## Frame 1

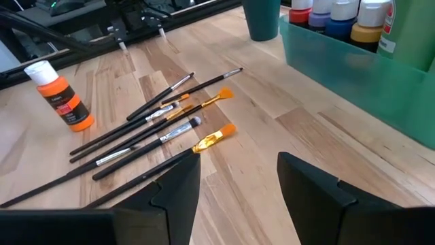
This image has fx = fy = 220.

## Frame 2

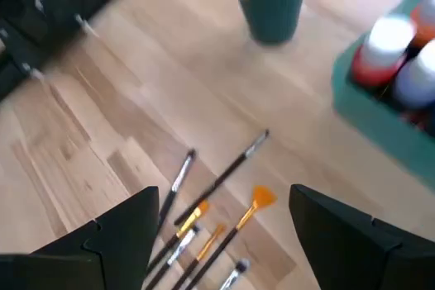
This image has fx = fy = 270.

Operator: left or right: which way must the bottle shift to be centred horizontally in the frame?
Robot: left
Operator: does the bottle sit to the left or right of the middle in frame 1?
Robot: left
